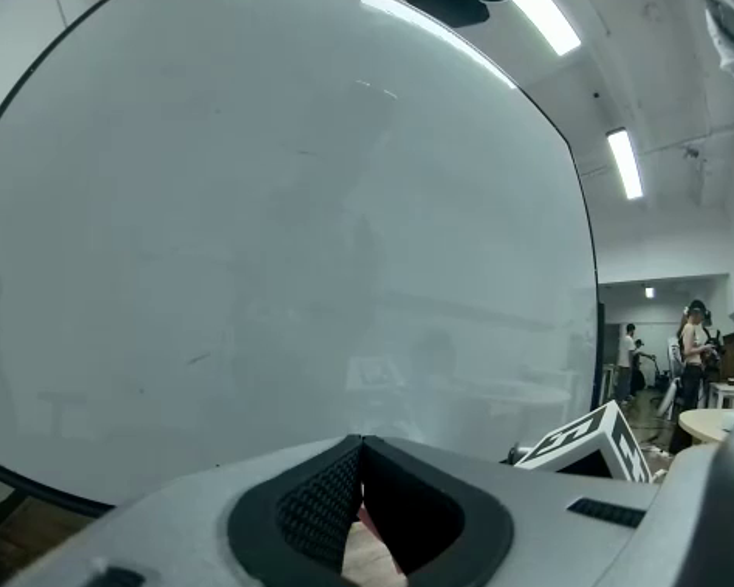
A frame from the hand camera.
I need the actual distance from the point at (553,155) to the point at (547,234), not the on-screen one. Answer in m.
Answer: 0.27 m
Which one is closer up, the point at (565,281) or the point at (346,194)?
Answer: The point at (346,194)
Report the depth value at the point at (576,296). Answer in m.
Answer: 0.46 m
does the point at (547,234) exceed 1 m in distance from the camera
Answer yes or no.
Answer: No
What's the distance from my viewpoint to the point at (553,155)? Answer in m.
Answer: 0.49 m
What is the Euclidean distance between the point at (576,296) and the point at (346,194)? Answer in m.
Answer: 0.56 m
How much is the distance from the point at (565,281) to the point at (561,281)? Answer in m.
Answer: 0.02 m
